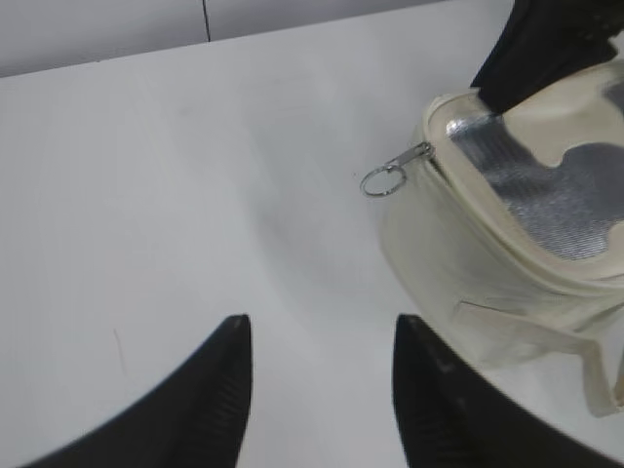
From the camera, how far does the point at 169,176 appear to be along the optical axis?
40.6 centimetres

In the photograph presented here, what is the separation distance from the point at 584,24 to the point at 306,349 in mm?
251

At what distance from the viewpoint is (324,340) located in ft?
1.09

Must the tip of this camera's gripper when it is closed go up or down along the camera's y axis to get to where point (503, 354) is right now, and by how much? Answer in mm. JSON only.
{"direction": "down", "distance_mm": 56}

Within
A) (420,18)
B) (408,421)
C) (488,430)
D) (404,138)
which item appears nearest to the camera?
(488,430)

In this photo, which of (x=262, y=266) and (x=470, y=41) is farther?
(x=470, y=41)

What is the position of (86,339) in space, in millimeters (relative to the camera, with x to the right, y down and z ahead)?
(-153, 83, 329)

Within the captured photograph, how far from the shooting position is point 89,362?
1.052ft

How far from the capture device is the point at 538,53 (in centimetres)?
26.3

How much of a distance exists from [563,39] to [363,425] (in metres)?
0.25

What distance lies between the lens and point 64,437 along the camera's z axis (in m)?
0.30

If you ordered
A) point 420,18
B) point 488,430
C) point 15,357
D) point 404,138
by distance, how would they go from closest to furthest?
point 488,430, point 15,357, point 404,138, point 420,18

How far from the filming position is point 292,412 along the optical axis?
0.31 metres

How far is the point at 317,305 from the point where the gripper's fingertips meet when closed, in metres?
0.23

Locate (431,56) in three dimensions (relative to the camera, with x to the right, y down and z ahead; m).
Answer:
(0.125, -0.169, 0.504)

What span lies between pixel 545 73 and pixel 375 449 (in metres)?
0.24

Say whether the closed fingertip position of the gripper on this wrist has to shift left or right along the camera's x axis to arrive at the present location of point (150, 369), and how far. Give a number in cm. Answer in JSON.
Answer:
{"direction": "left", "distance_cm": 10.9}

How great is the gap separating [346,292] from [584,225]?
16.7 centimetres

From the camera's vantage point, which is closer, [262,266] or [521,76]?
[521,76]

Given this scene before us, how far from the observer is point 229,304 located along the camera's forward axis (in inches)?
13.61

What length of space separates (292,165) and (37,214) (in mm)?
207

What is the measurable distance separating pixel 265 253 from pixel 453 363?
0.935 feet

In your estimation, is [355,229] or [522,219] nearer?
[522,219]

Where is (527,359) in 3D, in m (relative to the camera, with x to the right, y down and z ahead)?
(0.146, 0.095, 0.327)

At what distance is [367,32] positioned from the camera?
521 millimetres

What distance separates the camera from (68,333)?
0.33m

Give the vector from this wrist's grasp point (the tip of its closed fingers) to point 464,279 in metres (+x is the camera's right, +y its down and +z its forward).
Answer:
(0.084, 0.003, 0.151)
